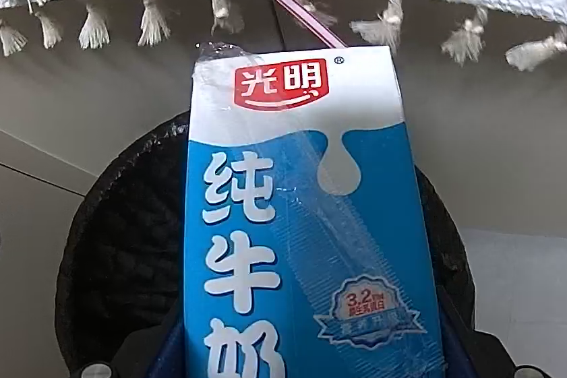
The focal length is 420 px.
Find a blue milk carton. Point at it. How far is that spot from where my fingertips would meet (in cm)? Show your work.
Where the fingertips would meet: pixel (321, 306), depth ≈ 12.9 cm
Blue milk carton: pixel (309, 282), depth ≈ 9.7 cm
Forward = object depth - fingertip depth = 9.7 - 12.9 = -3.2 cm
Right of the fingertips ≈ -0.3 cm
Down from the fingertips ≈ -1.5 cm
Straight-line distance = √(forward² + right² + down²) = √((-3.2)² + (-0.3)² + (-1.5)²) = 3.5 cm
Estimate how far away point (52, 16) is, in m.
0.146
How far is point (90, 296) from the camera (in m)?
0.270
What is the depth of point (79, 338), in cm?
25.0
